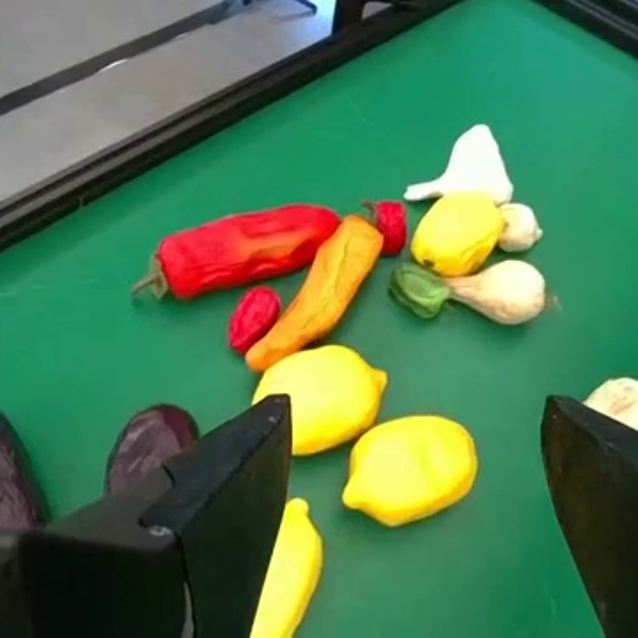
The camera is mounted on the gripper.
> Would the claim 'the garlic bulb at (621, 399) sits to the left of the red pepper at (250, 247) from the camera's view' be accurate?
No
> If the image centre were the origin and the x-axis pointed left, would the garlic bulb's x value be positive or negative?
Negative
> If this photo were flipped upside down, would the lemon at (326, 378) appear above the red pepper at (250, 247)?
Yes
